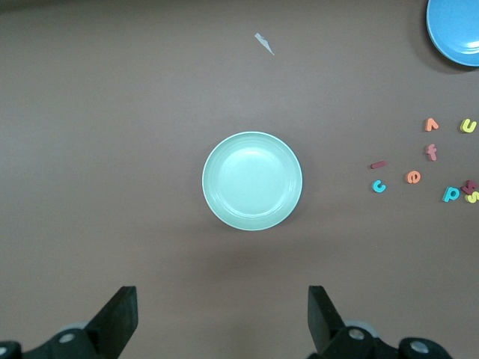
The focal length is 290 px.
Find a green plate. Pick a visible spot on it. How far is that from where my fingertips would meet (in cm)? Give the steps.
Where the fingertips would meet: pixel (223, 292), depth ≈ 16.4 cm
Green plate: pixel (251, 171), depth ≈ 58.9 cm
Ahead = object depth - fingertip depth = 58.9 - 16.4 = 42.5 cm
Right of the fingertips ≈ 3.1 cm
Down from the fingertips ≈ -8.5 cm
Total distance = √(ahead² + right² + down²) = √(42.5² + 3.1² + (-8.5)²) = 43.5 cm
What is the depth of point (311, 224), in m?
0.602
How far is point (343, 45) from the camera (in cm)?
56.5
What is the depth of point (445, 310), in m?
0.611
